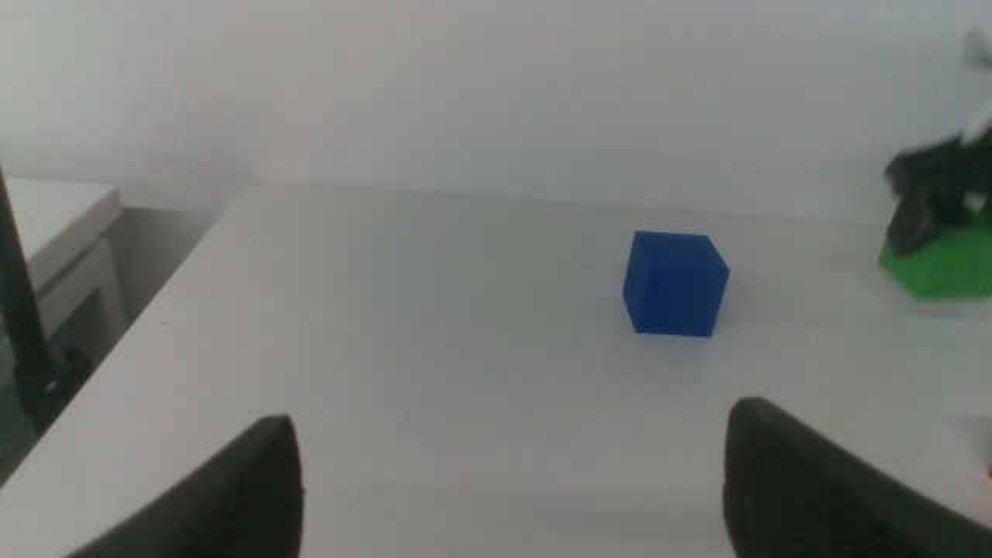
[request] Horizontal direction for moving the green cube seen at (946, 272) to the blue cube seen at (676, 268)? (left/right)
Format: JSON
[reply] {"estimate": "left"}
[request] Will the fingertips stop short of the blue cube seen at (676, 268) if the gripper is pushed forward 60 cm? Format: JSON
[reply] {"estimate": false}
